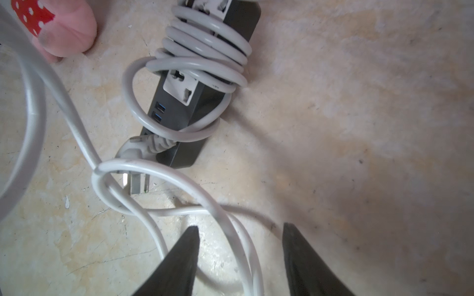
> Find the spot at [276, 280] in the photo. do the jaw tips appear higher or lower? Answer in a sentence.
In the photo, the jaw tips appear higher than the spot at [276, 280].
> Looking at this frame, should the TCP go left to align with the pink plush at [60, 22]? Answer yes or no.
yes
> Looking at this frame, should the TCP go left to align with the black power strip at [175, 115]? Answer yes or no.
yes
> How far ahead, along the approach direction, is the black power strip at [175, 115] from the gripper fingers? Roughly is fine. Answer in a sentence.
The approach-axis offset between the TCP and the black power strip at [175, 115] is 8 centimeters.
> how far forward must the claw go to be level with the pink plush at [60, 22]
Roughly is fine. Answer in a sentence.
The approach depth from the fingertips to the pink plush at [60, 22] is about 20 centimeters.
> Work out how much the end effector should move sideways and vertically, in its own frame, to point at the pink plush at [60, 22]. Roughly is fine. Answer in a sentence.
Aligning the claw with the pink plush at [60, 22] in the gripper frame takes 24 centimeters to the left and 13 centimeters up.
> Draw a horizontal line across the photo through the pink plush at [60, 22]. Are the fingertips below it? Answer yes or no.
Yes.
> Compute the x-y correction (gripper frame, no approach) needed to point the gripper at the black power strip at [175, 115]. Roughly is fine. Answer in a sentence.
To line the gripper up with the black power strip at [175, 115] in its own frame, it should move 6 centimeters to the left and 5 centimeters up.
